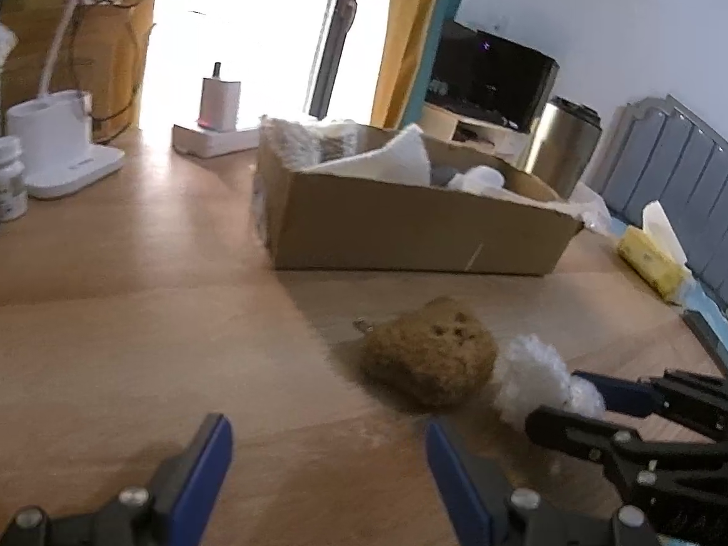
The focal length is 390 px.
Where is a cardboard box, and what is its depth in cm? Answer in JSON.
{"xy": [323, 220], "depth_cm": 20.7}
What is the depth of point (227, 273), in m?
0.219
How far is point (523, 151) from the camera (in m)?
0.462
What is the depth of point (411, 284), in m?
0.251
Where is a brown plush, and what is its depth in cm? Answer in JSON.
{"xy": [434, 353], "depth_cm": 16.5}
